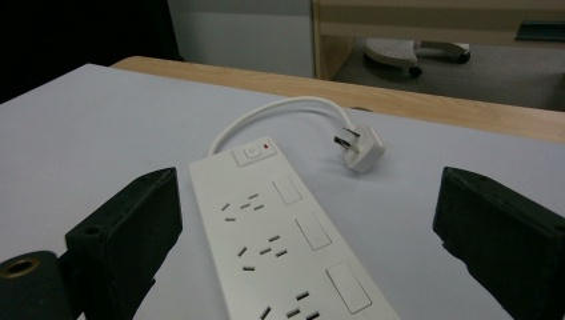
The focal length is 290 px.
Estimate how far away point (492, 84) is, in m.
1.480
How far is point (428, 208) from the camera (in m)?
0.231
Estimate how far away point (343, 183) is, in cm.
26.2
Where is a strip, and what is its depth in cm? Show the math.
Pixel: (280, 246)
Edge pixels: (223, 293), (328, 217)
Size in the image = sqrt((328 - 223)^2 + (293 - 217)^2) = 130 px
Actual size: about 8.5 cm
Distance = focal length * actual size / size in the image = 290 * 8.5 / 130 = 19.0 cm
